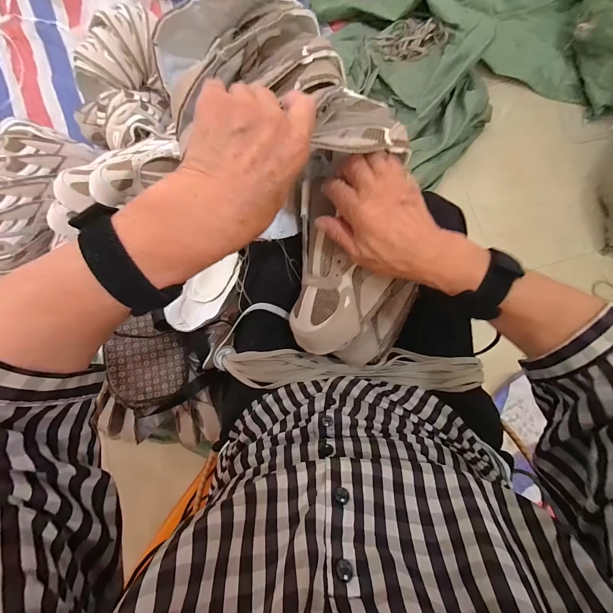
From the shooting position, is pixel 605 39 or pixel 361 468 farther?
pixel 605 39

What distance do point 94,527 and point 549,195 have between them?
134.3 centimetres

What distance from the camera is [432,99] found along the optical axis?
0.823 metres

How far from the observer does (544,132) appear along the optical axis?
960 mm

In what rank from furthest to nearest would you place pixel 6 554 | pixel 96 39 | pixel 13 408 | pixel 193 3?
1. pixel 96 39
2. pixel 193 3
3. pixel 13 408
4. pixel 6 554

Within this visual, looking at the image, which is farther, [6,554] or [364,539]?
[364,539]

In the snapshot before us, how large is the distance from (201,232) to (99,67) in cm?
102.9

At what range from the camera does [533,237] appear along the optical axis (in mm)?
1000

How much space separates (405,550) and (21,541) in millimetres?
229

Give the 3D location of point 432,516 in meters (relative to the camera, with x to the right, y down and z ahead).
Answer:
(0.095, 0.159, 0.215)

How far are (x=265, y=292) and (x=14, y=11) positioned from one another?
1747 mm

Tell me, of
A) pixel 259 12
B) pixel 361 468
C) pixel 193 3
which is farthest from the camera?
pixel 259 12

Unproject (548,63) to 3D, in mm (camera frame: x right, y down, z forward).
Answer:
(769, -772, 903)

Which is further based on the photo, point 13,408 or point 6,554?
point 13,408

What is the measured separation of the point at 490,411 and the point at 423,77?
3.256 feet

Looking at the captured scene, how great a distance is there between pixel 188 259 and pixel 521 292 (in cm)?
25.4

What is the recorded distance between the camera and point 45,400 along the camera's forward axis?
0.574 ft

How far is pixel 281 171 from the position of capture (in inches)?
7.36

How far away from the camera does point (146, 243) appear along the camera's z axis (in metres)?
0.160

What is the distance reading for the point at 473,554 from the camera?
0.178 metres

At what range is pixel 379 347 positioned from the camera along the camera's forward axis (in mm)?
348

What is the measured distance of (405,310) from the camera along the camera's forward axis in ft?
1.169

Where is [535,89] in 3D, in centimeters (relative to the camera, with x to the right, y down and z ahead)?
(75.5, -71.5, 93.7)
